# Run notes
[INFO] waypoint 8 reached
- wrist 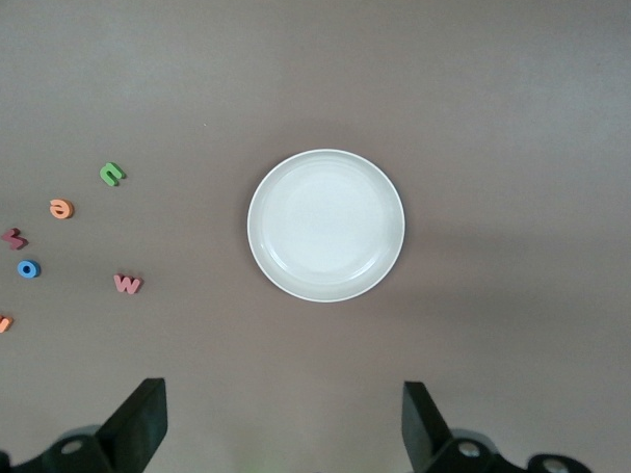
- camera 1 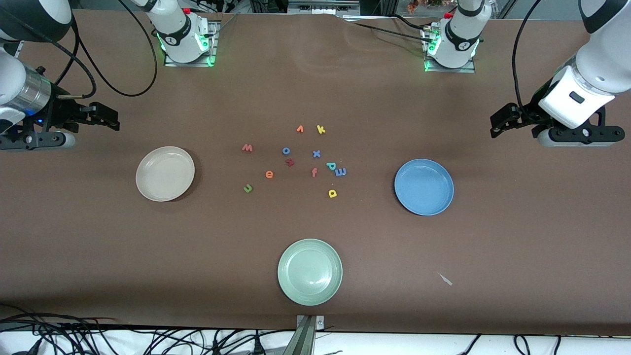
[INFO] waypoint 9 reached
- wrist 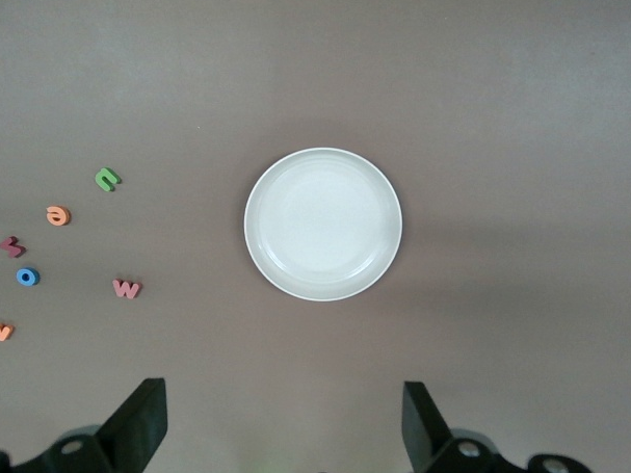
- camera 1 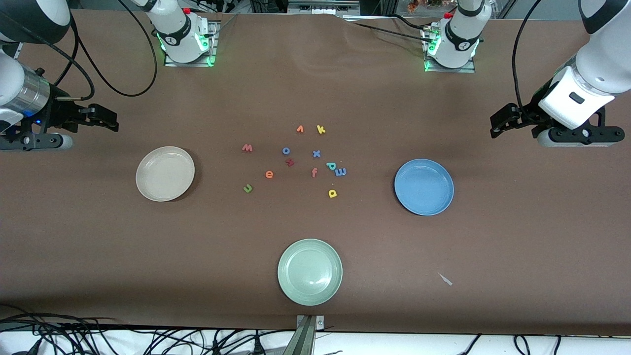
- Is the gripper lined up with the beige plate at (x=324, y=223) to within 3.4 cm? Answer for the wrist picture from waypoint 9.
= no
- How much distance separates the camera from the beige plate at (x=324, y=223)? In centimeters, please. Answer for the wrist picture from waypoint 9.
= 52.6
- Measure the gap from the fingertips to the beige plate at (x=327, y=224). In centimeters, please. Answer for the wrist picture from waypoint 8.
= 37.5
